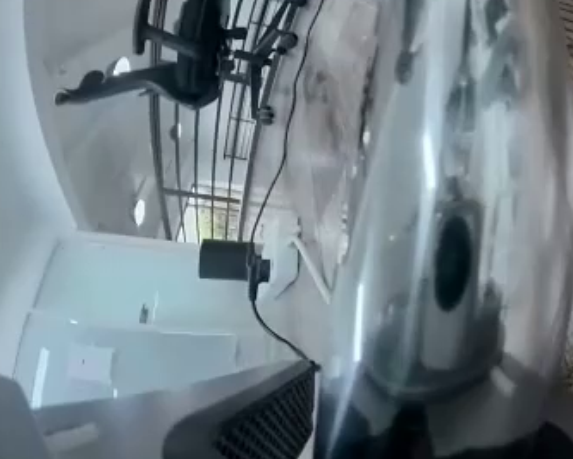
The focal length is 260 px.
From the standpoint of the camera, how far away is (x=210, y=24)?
3.143 feet

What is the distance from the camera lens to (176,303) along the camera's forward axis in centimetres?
279.4

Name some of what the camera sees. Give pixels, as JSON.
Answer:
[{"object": "wand", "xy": [449, 153]}]

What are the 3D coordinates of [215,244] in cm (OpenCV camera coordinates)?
(-36.0, 7.7, 137.6)

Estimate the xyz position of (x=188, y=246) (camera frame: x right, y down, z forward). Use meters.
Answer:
(-1.199, 0.200, 3.277)

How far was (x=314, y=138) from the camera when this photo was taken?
16.77 inches

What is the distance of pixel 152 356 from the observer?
238.8 cm

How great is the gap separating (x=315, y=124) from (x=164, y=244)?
3.184 m

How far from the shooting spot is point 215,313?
9.238ft

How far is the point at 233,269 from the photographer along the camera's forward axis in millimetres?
1358

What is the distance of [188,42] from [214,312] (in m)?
2.494

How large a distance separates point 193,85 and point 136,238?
101.44 inches

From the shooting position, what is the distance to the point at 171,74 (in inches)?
44.18

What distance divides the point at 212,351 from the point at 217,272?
1.623m

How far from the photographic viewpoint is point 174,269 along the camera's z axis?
10.005ft
